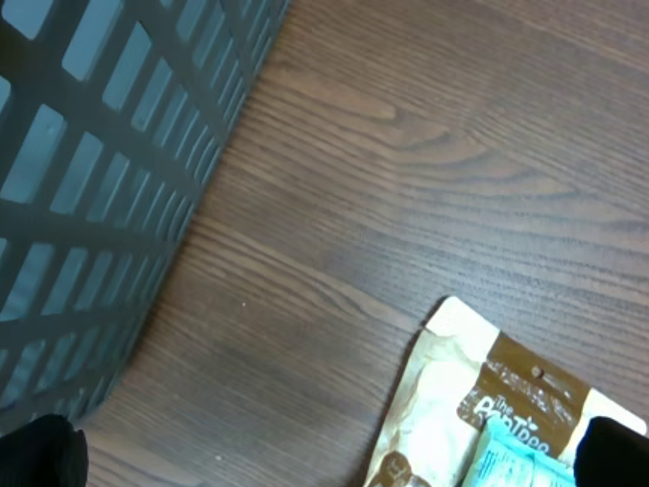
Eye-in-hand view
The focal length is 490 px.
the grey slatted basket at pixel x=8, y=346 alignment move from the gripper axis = 103 mm left, 22 mm down
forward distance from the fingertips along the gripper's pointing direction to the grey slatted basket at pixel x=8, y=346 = 66 mm
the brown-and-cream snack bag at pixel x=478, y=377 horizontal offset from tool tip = 104 mm right
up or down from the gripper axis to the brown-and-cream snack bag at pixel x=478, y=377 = down
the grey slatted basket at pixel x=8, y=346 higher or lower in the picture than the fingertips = higher
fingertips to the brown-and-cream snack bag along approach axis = 178 mm
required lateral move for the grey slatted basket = left
